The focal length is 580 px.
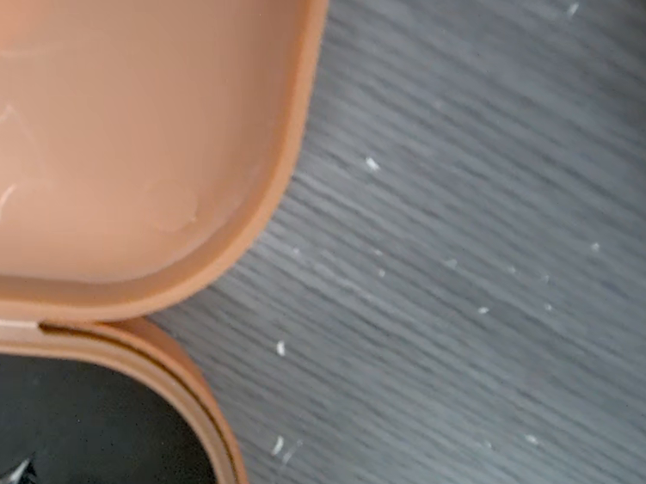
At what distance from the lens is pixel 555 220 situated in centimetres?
11.8

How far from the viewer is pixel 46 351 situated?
0.243 ft

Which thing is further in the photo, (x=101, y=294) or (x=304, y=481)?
(x=304, y=481)

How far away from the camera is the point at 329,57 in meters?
0.102

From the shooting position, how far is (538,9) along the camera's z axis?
0.112 m

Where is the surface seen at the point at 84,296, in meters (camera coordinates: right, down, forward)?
(-0.033, 0.007, 0.078)

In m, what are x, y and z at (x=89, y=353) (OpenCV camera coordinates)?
(-0.032, 0.015, 0.076)

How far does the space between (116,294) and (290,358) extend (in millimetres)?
38

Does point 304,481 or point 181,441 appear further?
point 304,481

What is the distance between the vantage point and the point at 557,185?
0.117 meters

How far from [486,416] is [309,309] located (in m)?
0.037

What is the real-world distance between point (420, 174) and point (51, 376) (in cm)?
6.9

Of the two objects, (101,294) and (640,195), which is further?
(640,195)

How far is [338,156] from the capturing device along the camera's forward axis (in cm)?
10.5

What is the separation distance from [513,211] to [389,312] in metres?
0.026

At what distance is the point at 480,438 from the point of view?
0.395ft

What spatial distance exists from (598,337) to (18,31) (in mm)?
109

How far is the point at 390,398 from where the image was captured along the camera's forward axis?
4.50 inches

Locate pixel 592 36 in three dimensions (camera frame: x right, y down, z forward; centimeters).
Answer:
(4.0, -3.1, 11.5)

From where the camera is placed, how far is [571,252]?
0.120 metres
